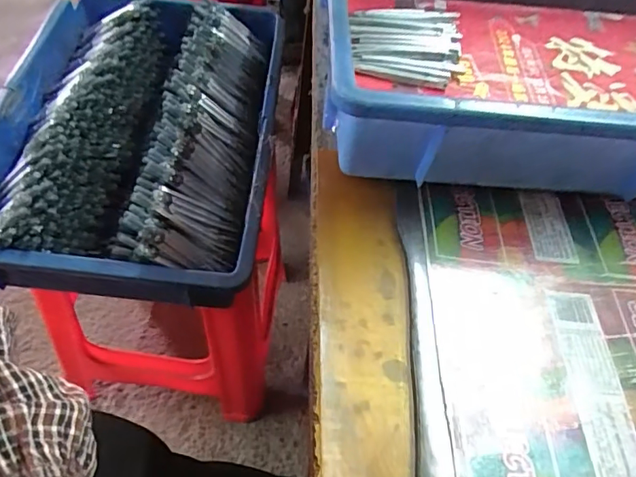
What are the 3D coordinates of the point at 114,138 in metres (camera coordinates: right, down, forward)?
(-0.218, -0.107, 0.527)

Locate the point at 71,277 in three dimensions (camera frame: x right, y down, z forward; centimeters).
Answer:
(-21.7, 3.4, 42.4)

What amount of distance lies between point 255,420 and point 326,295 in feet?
2.19

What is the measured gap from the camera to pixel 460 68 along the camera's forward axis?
1.499ft

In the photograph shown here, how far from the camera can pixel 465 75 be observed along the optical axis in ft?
1.48

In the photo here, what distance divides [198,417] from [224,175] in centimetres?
54.0

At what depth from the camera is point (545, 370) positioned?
0.971 feet

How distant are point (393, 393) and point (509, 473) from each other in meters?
0.07

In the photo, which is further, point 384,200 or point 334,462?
point 384,200

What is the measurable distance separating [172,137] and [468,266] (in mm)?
301

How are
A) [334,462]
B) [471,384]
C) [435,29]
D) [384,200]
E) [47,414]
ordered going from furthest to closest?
1. [435,29]
2. [384,200]
3. [471,384]
4. [334,462]
5. [47,414]

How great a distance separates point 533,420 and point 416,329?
7.7 centimetres

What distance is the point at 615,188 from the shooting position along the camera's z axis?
1.202ft

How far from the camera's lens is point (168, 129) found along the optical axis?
0.49m

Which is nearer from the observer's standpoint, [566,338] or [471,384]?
[471,384]

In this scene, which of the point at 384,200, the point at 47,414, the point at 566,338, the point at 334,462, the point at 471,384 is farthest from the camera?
the point at 384,200

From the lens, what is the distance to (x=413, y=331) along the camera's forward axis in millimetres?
296

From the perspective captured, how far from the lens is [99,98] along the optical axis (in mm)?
527

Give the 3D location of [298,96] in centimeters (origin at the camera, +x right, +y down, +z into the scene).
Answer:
(-4.1, -28.5, 102.8)

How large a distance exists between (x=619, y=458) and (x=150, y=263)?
34.5 centimetres

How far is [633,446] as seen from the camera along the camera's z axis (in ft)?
0.90

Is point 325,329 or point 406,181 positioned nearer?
point 325,329

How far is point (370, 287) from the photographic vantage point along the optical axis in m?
0.31
